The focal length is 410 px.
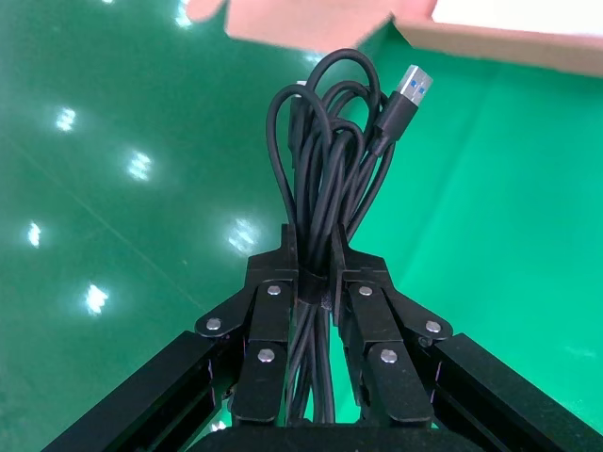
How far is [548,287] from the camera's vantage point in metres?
0.31

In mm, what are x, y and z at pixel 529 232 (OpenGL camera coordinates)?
(174, -5, -316)

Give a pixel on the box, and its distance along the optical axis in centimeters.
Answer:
(541, 48), 29.0 centimeters

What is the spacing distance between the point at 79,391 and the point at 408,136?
22.90 inches

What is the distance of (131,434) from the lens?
0.08m

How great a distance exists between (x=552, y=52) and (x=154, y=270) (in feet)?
1.56

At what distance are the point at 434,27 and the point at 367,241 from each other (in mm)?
184

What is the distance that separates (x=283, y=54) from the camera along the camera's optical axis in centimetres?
42.1

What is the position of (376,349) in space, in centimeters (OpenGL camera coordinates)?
(1.7, -2.9, -9.6)

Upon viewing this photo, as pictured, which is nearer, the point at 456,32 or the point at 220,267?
the point at 456,32

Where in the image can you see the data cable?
[330,169]

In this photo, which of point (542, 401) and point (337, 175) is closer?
point (542, 401)

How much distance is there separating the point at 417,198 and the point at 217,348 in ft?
0.95

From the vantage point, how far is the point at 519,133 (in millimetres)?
318

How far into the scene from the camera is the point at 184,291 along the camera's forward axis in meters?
0.51

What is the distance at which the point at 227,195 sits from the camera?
1.538ft

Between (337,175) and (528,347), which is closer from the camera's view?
(337,175)

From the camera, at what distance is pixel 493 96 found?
326 millimetres

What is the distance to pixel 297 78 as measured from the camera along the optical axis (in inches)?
16.29
